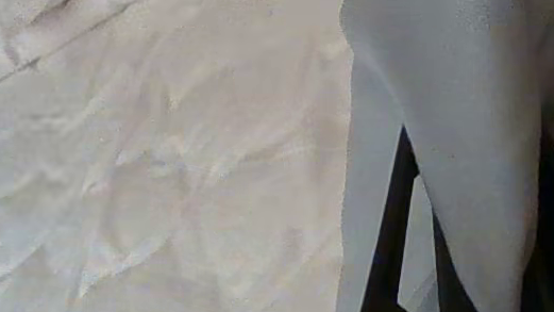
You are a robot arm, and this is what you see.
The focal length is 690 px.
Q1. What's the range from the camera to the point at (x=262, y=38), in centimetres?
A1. ~86.9 centimetres

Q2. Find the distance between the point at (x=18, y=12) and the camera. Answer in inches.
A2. ~49.2 inches

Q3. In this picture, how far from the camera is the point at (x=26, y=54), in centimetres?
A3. ~142.8 centimetres

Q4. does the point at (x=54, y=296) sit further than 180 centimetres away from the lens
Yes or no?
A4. no

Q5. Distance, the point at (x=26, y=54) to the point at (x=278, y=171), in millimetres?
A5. ~901 millimetres

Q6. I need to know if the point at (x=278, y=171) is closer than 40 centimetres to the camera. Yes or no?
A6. no

